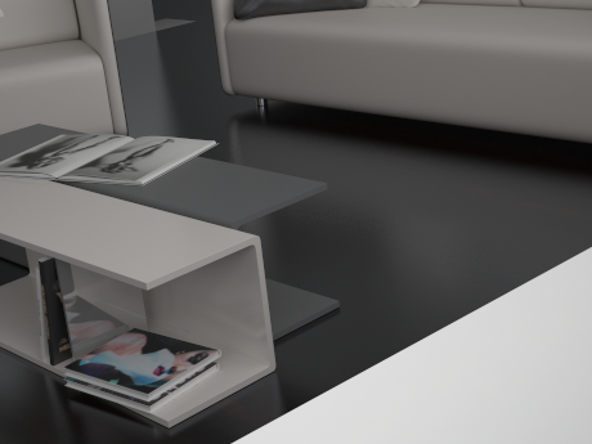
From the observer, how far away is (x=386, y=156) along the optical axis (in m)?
3.87

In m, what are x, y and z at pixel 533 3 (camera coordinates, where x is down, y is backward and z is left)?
(-0.81, -4.19, -0.88)

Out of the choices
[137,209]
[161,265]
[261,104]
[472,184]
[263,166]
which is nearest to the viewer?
[161,265]

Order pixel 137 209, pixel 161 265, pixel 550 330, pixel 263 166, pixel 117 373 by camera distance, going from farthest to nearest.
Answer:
pixel 263 166 → pixel 137 209 → pixel 117 373 → pixel 161 265 → pixel 550 330

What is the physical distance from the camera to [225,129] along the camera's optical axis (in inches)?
175

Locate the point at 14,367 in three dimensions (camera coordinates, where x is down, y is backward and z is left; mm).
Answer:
(333, -2612, 647)

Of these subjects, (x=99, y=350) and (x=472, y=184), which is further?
(x=472, y=184)

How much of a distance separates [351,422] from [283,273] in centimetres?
248

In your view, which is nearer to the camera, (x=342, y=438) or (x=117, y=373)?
(x=342, y=438)

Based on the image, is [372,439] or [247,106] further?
[247,106]

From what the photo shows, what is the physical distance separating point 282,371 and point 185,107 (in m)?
2.59

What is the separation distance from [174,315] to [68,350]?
0.26m

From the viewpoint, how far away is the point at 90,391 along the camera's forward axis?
241 cm

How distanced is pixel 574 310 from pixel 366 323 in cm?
207

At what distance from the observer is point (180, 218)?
251 cm

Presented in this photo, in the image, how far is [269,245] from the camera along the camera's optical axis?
318 centimetres

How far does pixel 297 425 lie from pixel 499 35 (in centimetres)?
335

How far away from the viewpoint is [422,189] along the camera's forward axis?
3495mm

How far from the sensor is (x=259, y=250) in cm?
236

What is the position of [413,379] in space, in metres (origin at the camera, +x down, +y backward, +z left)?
(0.07, -0.53, -0.05)

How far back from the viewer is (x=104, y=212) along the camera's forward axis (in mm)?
2596

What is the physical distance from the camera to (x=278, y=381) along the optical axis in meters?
2.41

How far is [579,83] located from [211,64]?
2577 millimetres
